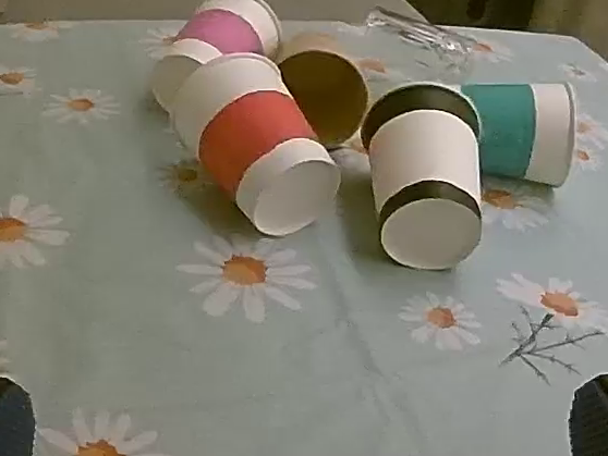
Q1. The teal cup at (522, 131) would linger in the frame longest under a pan in which direction, right or left?
(a) right
(b) left
A1. (a) right

Q2. In the camera image, which one lacks the other on its left side: the pink cup at (219, 33) or the brown cup at (326, 85)?
(a) the pink cup
(b) the brown cup
A2. (a) the pink cup

Q3. Between the black-banded white cup at (424, 174) and the brown cup at (326, 85), which would min() with key set to pixel x return, the black-banded white cup at (424, 174) or the brown cup at (326, 85)?
(a) the black-banded white cup
(b) the brown cup
A3. (b) the brown cup

Q4. Which half of the photo would a careless crop have to discard to lose the black-banded white cup at (424, 174), right or left?
(a) left
(b) right
A4. (b) right

